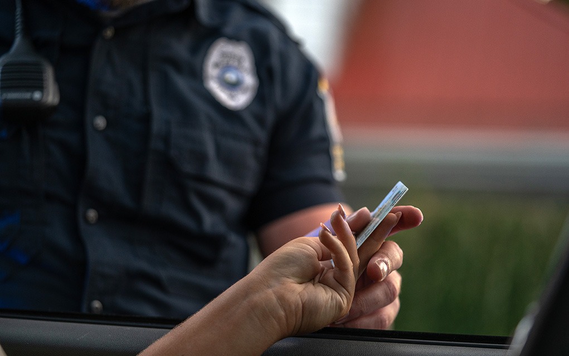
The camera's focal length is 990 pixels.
Q: Range to the police badge patch at (231,73) in centimeters?
A: Estimated at 114.5 cm.
Q: The police badge patch at (231,73): how wide in centimeters?
A: Around 6.0 cm across.
Q: How long is the police badge patch at (231,73) physically in centimeters?
A: close to 8.6 cm
Q: Tell me the distance from the camera to the uniform chest pocket. (Unit: centimeters)
A: That's 111.9 cm.
